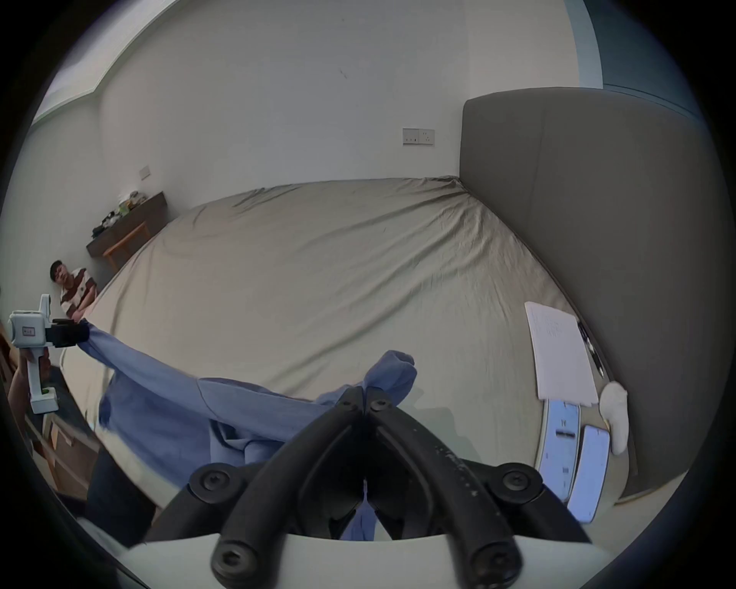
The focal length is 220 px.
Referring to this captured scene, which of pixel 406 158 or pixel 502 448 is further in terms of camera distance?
pixel 406 158

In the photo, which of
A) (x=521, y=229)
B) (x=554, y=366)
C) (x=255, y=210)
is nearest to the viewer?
(x=554, y=366)

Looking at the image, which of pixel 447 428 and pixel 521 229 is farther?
pixel 521 229

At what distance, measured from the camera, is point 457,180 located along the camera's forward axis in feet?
3.568

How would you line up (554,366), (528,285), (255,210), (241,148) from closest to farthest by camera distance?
(554,366) < (528,285) < (255,210) < (241,148)

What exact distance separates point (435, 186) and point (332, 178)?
61.4cm

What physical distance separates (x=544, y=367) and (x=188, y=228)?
1.522 meters

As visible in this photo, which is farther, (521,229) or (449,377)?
(521,229)

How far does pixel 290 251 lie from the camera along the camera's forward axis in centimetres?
58.8

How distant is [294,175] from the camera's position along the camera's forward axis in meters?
1.180

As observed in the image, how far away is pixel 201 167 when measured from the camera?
107.7cm

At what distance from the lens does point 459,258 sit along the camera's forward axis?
51.9 cm

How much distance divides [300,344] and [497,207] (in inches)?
32.24

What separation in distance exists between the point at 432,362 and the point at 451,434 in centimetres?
11.6

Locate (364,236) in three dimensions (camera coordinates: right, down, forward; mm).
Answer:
(-11, -174, 625)

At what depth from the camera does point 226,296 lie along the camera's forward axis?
1.519 feet

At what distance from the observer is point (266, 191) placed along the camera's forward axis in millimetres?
1167

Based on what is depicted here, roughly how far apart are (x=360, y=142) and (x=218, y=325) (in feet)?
3.834

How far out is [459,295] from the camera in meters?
0.422

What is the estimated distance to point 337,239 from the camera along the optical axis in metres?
0.618

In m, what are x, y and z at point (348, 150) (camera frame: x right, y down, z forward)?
(-0.113, -0.833, 1.078)

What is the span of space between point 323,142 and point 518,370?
135.5 centimetres

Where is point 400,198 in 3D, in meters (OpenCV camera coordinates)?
(0.138, -0.410, 0.863)
